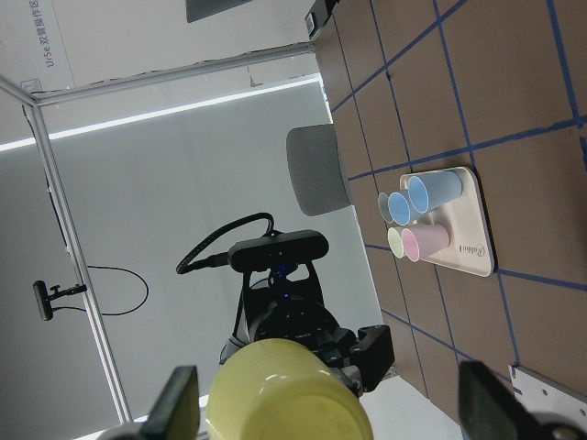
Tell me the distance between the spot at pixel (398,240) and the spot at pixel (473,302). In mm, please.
212 millimeters
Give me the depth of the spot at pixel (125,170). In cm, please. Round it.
208 centimeters
